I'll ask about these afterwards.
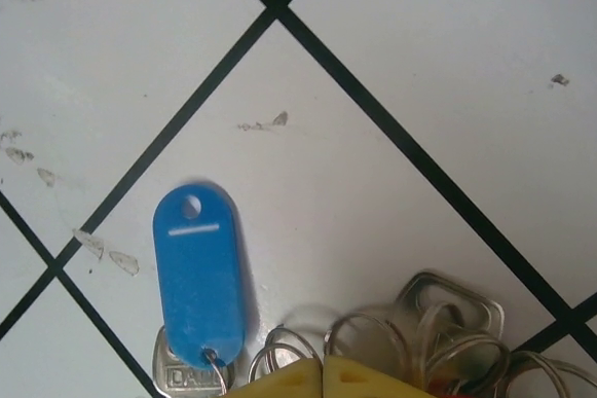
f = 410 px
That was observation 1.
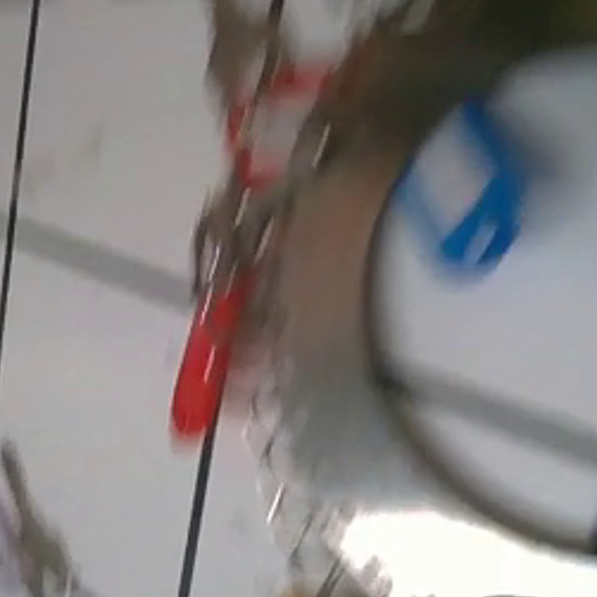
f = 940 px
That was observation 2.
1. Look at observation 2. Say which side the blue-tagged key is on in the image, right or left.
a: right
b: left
a
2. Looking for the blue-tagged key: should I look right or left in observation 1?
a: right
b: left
b
